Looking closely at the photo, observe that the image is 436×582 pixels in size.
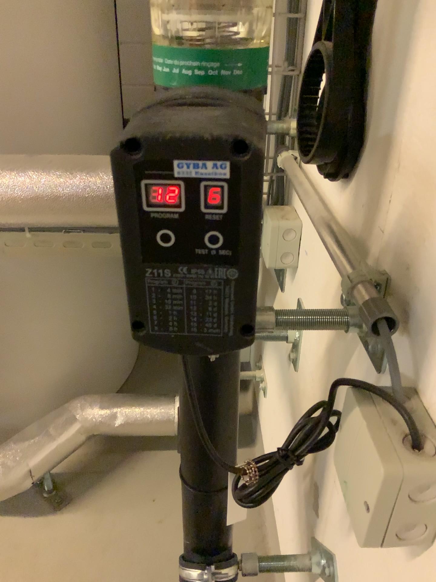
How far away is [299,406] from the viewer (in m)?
0.79

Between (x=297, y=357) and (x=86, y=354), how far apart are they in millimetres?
763

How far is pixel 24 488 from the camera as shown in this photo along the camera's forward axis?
1.16m

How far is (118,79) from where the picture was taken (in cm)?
125

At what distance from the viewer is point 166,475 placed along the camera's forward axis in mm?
1243

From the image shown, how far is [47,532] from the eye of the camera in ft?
3.60

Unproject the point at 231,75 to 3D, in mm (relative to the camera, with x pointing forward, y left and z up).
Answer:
(325, -10, 140)

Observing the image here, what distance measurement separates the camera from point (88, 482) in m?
1.21

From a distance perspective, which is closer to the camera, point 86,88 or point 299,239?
point 299,239

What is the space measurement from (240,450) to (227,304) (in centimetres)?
117

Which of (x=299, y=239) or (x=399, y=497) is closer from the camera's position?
(x=399, y=497)

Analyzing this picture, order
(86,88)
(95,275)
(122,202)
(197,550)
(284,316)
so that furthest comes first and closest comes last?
(95,275) > (86,88) > (197,550) > (284,316) > (122,202)

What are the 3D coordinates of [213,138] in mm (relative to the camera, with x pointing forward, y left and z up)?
(223, 2, 67)

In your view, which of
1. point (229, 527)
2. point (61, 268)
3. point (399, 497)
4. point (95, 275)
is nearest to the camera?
point (399, 497)

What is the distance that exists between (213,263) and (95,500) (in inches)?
43.4

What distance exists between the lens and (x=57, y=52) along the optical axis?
3.26ft

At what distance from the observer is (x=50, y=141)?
1032 millimetres

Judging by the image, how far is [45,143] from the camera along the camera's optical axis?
3.36 feet

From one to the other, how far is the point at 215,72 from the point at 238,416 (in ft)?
4.14

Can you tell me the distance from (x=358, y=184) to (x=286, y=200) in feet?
0.95

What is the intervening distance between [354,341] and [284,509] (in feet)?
1.66

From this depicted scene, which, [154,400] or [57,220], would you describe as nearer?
[57,220]

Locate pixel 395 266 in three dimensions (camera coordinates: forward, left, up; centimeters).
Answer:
(39, -14, 1)
